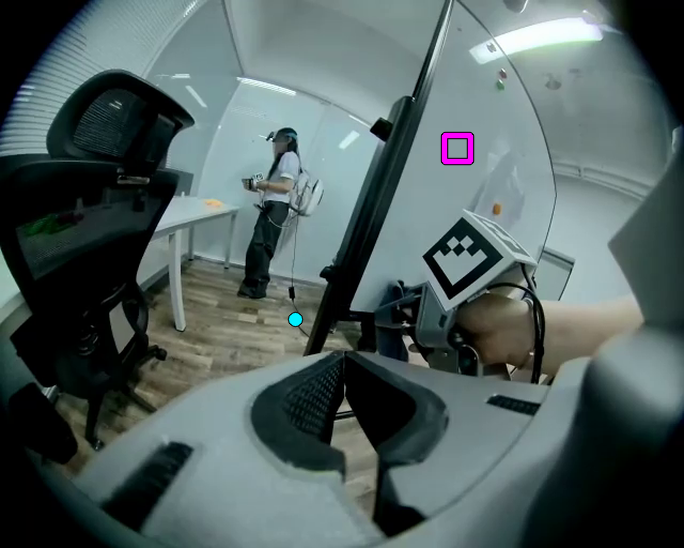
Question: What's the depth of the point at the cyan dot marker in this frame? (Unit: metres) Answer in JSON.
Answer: {"result_m": 1.45}

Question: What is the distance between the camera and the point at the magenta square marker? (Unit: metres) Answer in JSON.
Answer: {"result_m": 0.19}

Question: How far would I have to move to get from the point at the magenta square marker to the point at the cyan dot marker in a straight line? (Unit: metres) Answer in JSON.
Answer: {"result_m": 1.54}

